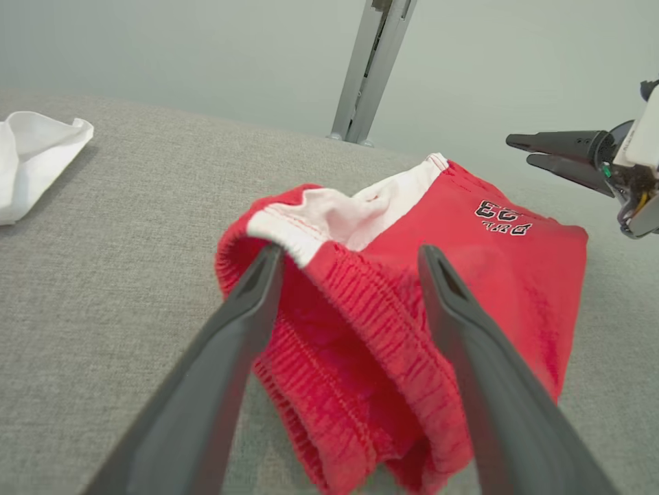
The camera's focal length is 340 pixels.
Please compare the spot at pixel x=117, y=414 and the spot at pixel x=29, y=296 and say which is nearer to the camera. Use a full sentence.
Looking at the spot at pixel x=117, y=414 and the spot at pixel x=29, y=296, what sits nearer the lens is the spot at pixel x=117, y=414.
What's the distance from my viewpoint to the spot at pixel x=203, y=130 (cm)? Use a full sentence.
In this image, the depth of the spot at pixel x=203, y=130 is roughly 30.0 cm.
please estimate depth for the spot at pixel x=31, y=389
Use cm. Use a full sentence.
The camera sees the spot at pixel x=31, y=389 at a depth of 13.2 cm.
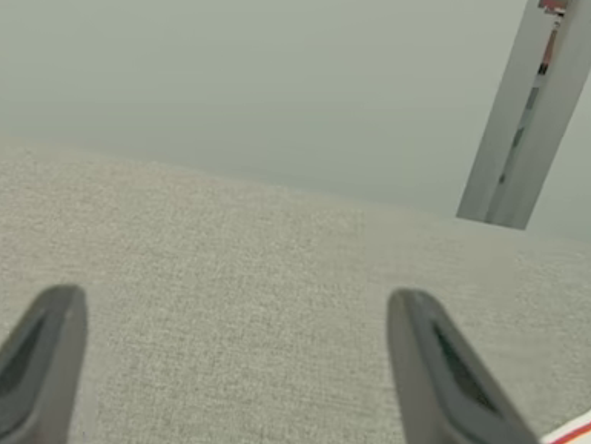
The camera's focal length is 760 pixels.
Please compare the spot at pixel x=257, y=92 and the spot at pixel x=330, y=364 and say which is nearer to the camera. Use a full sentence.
Looking at the spot at pixel x=257, y=92 and the spot at pixel x=330, y=364, what sits nearer the lens is the spot at pixel x=330, y=364.
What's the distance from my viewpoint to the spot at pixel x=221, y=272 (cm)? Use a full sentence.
In this image, the depth of the spot at pixel x=221, y=272 is roughly 37.7 cm.
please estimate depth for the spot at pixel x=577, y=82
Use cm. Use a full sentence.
The camera sees the spot at pixel x=577, y=82 at a depth of 77.6 cm.
